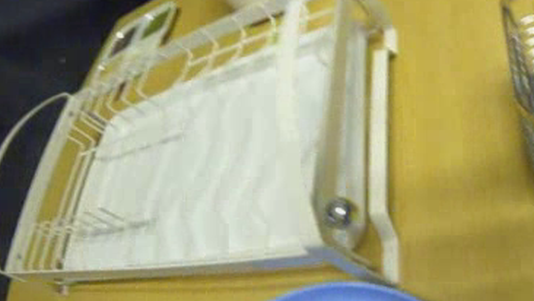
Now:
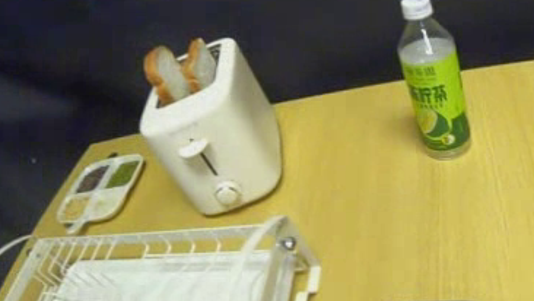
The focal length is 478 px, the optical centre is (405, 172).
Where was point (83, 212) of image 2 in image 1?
[119, 73]
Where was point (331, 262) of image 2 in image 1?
[407, 23]
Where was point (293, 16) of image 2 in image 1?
out of view
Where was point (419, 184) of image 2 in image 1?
out of view
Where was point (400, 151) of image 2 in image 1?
out of view
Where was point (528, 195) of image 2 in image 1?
out of view
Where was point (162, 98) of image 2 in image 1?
out of view
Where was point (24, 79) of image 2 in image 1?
out of view
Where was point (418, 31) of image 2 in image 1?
out of view
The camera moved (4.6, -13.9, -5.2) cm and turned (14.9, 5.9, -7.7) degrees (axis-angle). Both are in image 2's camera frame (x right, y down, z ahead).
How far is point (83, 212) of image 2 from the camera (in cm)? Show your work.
Match in image 1: (119, 73)
Lens distortion: too large to triangulate
Depth by eye ≈ 61.1 cm
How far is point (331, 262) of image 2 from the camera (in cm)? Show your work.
Match in image 1: (407, 23)
Lens distortion: too large to triangulate
Depth by eye ≈ 45.4 cm
